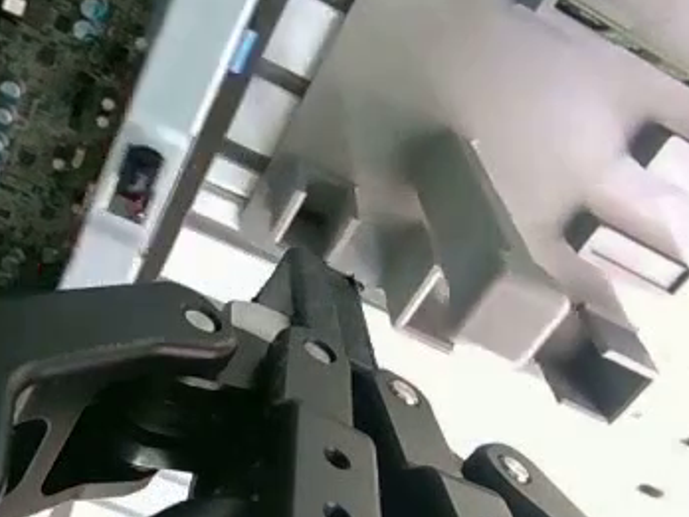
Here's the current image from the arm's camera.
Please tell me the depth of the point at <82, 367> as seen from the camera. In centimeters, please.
9 centimeters
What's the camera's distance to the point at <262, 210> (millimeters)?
374 millimeters
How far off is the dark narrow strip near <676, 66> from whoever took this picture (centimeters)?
35 centimeters
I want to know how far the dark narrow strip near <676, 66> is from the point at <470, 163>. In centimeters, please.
10 centimeters
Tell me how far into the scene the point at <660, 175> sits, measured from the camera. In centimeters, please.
36 centimeters
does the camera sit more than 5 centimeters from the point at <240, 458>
yep
